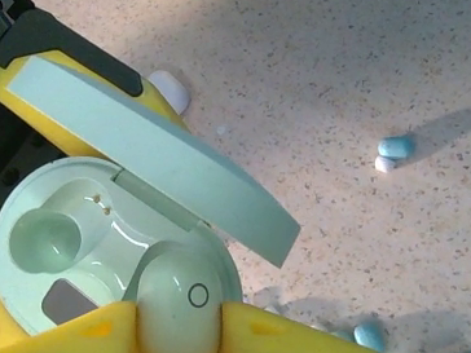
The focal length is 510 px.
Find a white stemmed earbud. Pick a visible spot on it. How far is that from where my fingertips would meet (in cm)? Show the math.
Where the fingertips would meet: at (180, 329), depth ≈ 9.3 cm
White stemmed earbud: at (180, 287), depth ≈ 8.5 cm
Forward = object depth - fingertip depth = 8.5 - 9.3 = -0.8 cm
Right of the fingertips ≈ 0.0 cm
Down from the fingertips ≈ -1.0 cm
Straight-line distance = sqrt(forward^2 + right^2 + down^2) = sqrt((-0.8)^2 + 0.0^2 + (-1.0)^2) = 1.3 cm
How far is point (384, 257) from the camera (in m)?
0.323
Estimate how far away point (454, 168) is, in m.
0.320
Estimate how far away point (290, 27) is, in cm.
40.0
